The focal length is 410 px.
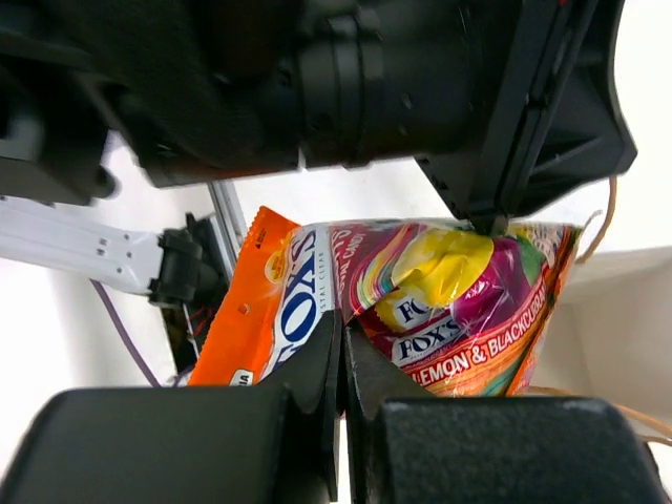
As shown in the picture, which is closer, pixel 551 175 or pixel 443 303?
pixel 443 303

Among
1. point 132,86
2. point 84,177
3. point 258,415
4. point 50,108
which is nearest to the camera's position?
point 258,415

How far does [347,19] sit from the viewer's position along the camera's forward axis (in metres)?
0.114

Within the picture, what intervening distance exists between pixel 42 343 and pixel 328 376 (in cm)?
72.9

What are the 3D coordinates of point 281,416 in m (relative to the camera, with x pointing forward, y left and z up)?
(0.037, 0.006, -0.014)

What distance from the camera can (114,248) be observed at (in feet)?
1.334

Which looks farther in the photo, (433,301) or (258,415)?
(433,301)

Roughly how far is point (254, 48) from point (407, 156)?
70 millimetres

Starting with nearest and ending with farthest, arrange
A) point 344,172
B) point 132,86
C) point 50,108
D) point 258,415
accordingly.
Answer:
point 258,415, point 132,86, point 50,108, point 344,172

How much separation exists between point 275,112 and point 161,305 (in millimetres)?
433

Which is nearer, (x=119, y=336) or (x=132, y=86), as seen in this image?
(x=132, y=86)

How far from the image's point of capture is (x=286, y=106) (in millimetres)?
112

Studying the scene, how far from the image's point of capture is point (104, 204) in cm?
67.5

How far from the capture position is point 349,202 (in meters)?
0.581

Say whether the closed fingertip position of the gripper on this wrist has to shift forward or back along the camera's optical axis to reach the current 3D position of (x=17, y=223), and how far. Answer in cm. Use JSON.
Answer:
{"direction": "forward", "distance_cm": 18.3}

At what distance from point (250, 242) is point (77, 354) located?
1.846 feet

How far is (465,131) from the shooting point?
0.133m

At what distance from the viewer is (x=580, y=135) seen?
155 millimetres

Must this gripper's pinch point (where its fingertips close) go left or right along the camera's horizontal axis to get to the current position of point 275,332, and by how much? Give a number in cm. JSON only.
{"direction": "left", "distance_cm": 2.7}

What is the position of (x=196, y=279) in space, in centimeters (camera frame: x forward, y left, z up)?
(51.5, 18.4, -2.7)

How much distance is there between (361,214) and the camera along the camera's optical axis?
0.572 meters

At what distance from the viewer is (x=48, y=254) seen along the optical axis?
1.167 feet

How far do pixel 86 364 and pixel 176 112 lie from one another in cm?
65.4

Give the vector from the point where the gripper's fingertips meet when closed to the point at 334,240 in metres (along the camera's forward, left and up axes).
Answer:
(0.021, 0.003, 0.025)

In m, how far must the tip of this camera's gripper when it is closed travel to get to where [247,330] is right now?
0.052

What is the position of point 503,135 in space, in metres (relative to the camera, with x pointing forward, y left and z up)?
(0.126, -0.049, 0.038)

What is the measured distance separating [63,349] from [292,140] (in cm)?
67.7
